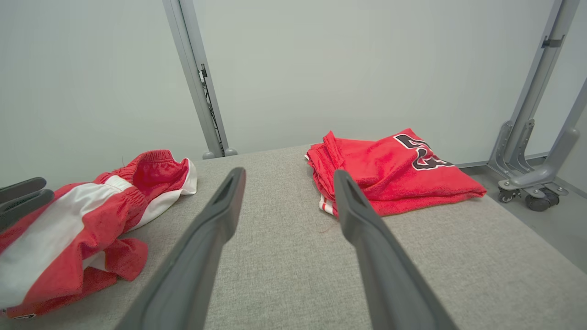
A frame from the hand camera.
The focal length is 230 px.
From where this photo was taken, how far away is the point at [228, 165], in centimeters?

40.1 cm.

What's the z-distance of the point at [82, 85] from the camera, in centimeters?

58.6 cm.

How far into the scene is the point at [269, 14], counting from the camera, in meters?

0.564 m.

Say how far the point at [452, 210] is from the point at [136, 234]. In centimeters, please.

37.7 cm.

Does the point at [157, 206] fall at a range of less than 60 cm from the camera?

Yep.

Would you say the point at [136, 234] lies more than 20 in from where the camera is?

Nope.

